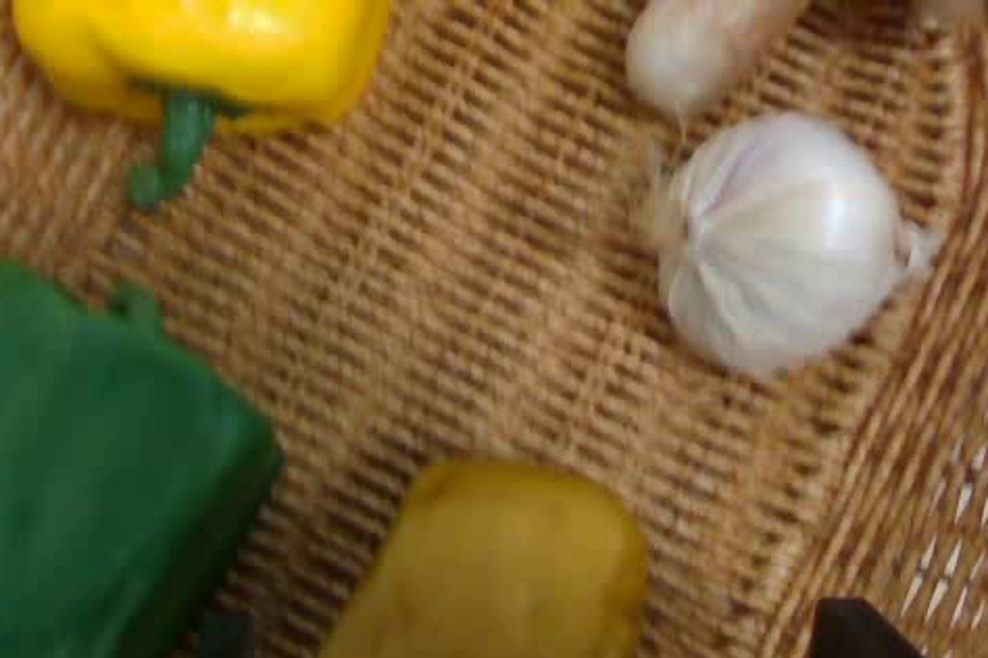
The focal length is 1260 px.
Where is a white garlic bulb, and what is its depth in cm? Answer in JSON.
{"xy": [782, 238], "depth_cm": 23.7}
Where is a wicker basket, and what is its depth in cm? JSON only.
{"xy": [420, 280], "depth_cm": 28.6}
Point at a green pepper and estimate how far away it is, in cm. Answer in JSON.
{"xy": [63, 477], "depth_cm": 22.2}
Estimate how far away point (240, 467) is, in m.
0.23
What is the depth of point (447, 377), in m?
0.28
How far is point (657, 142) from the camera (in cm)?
28.8
